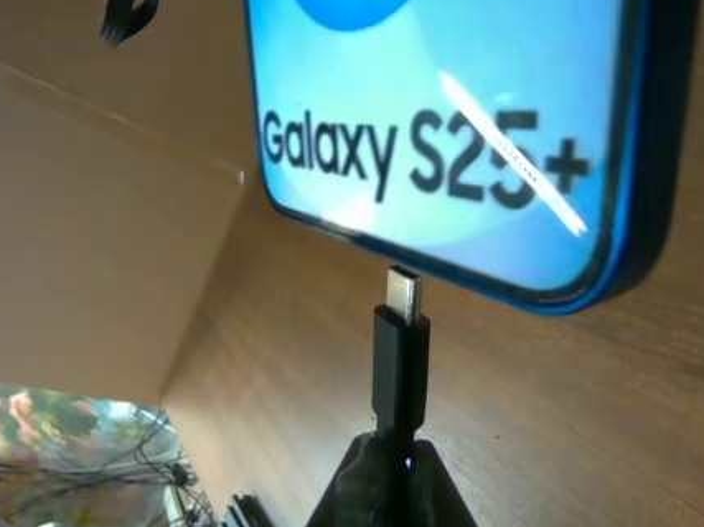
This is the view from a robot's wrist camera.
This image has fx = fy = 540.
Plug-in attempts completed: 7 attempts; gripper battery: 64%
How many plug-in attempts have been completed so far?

So far, 7 attempts have been completed.

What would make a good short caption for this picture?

Lining up a cable with a Galaxy S25+

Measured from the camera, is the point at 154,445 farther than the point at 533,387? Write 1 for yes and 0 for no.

1

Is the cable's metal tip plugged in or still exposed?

Still exposed

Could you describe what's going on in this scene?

A black gripper holds a black cable connector with its metal tip pointing toward the bottom edge of a phone-like device with a bright blue screen. They are over a brown, wood-look surface, with a plain tan panel to the left. Tangled dark wires and a colorful patch appear in the lower left corner.

